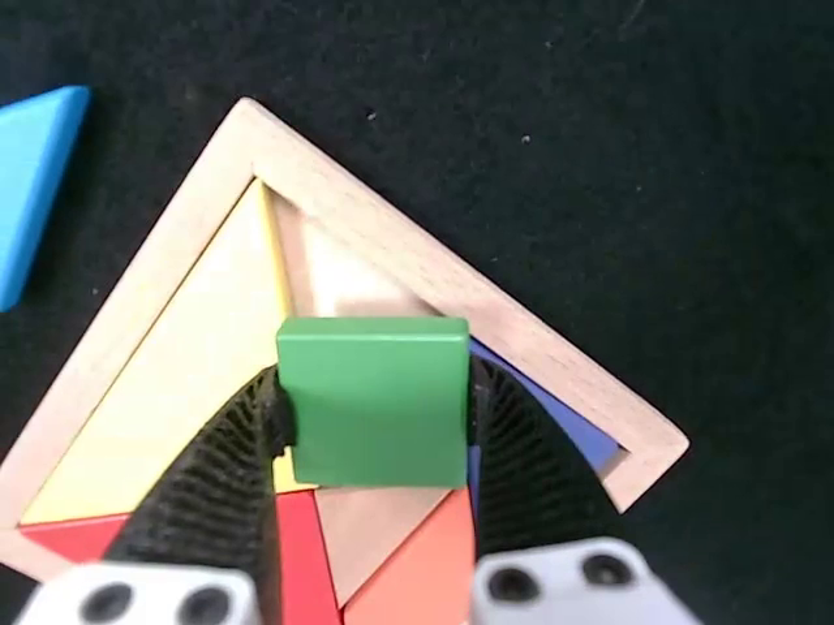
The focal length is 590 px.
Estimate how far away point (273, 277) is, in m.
0.13
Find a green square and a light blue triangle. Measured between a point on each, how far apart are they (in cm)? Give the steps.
Green square: pixel (378, 387), depth ≈ 12.1 cm
Light blue triangle: pixel (39, 126), depth ≈ 11.4 cm
Difference across the image ≈ 8.2 cm
Depth difference = 12.1 − 11.4 = 0.7 cm
Straight-line distance = √(difference across the image² + depth difference²) = √(8.2² + 0.7²) = 8.2 cm
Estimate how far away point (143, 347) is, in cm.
13.7
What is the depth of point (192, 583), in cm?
7.5
